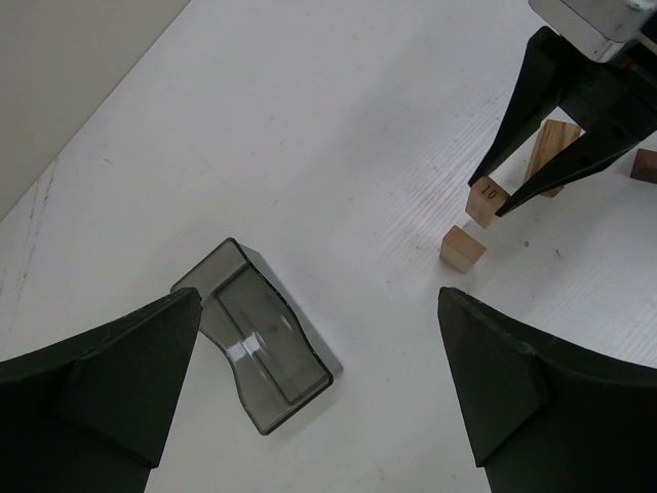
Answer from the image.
With the camera's rightward direction counted as positive, is the sideways correction the gripper needs to line up with the held block seen at (x=489, y=192) positive or negative?
[a] positive
[b] negative
a
Splitting the image down the middle, would the right piece hold more or less of the held block seen at (x=489, y=192) than the left piece?
[a] less
[b] more
b
